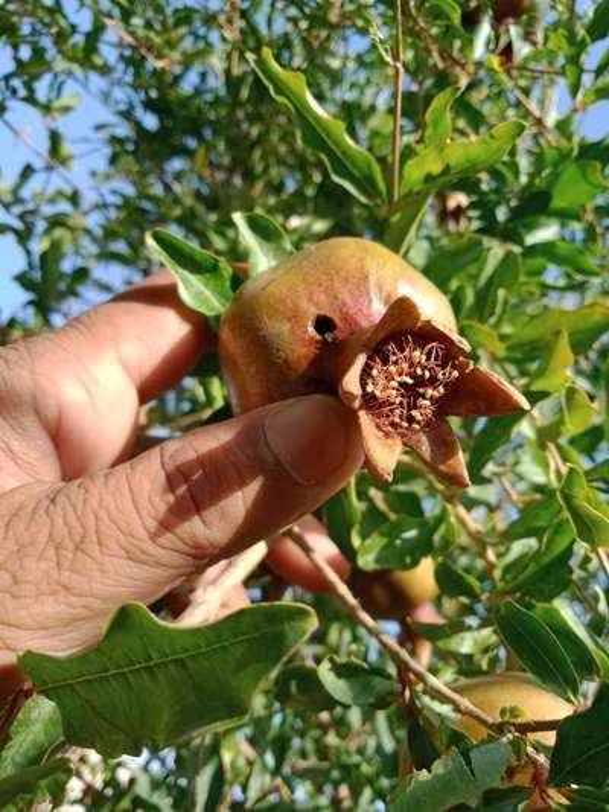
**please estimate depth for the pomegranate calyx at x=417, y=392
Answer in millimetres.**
301 millimetres

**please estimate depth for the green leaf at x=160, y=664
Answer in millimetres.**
239 millimetres

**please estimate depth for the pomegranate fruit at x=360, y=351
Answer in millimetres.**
287 millimetres

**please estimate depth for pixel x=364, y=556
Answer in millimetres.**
390 millimetres

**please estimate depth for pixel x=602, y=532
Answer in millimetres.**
318 millimetres

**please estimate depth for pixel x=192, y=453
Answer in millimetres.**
291 millimetres

